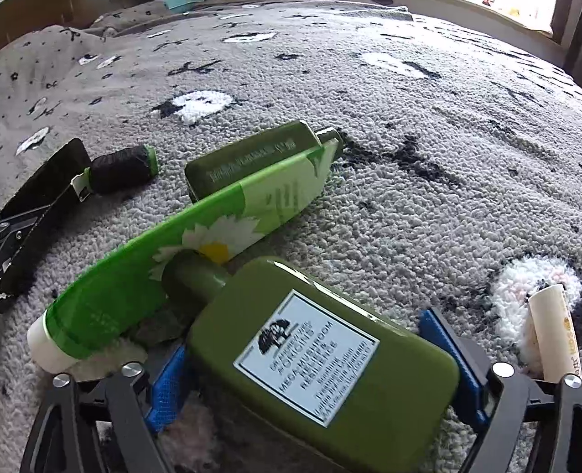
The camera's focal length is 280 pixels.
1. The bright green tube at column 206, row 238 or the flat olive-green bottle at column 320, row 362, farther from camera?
The bright green tube
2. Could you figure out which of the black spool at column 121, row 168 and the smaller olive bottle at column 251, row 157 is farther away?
The black spool
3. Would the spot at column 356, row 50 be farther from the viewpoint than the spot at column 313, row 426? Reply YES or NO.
YES
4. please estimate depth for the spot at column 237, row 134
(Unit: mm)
192 millimeters
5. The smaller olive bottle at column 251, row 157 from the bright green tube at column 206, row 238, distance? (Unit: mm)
39 millimeters
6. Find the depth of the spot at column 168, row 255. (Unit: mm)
99 millimeters
